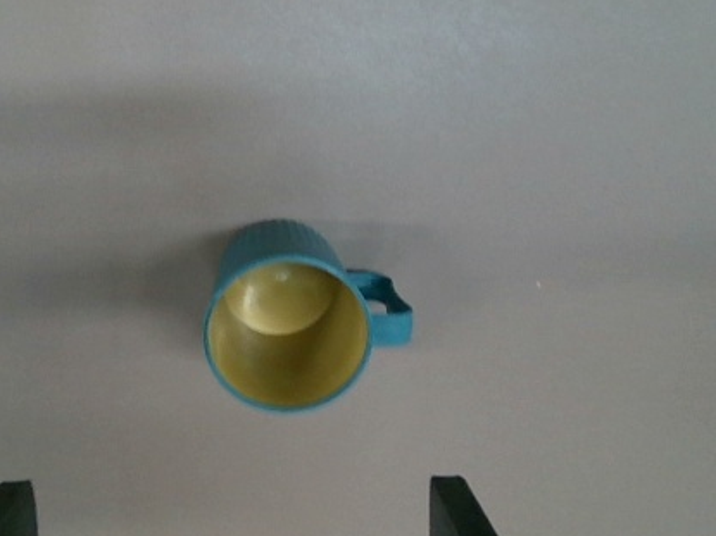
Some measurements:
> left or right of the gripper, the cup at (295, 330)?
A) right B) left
A)
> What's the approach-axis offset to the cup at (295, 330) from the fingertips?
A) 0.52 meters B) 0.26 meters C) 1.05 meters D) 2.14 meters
B)
